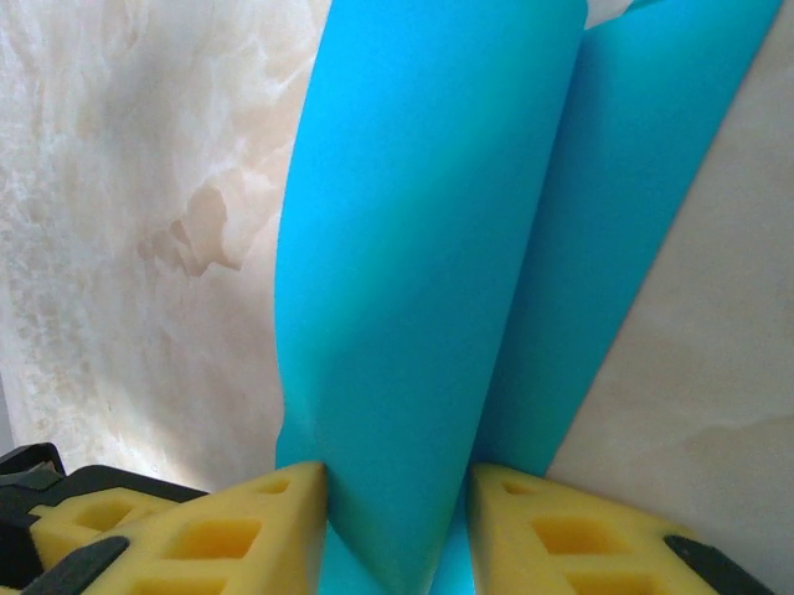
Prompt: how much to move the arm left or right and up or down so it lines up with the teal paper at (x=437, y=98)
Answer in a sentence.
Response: Jog 0.2in to the right and 2.7in up.

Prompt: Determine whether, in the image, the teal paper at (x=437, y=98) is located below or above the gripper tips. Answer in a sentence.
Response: In the image, the teal paper at (x=437, y=98) is above the gripper tips.

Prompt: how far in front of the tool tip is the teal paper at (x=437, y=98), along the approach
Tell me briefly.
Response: 0.3in in the pointing direction.

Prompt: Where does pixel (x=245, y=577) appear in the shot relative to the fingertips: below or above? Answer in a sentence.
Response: In the shot, pixel (x=245, y=577) is below the fingertips.

